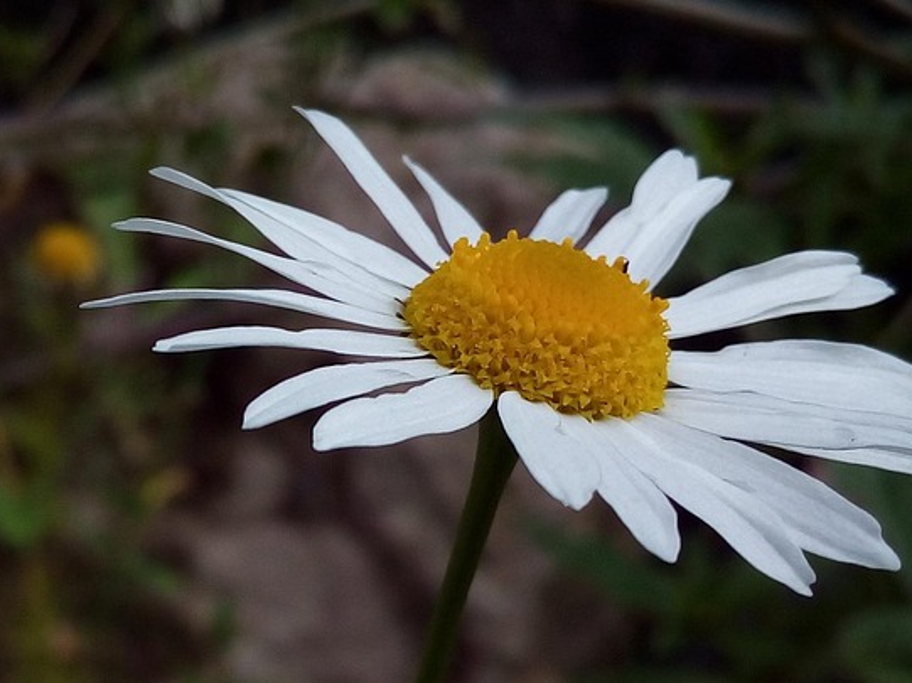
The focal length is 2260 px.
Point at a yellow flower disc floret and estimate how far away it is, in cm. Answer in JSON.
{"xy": [545, 324], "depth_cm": 12.7}
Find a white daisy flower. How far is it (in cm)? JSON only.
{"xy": [587, 354], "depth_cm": 12.7}
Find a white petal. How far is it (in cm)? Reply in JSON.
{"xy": [826, 432], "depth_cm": 12.3}
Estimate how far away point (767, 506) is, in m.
0.12
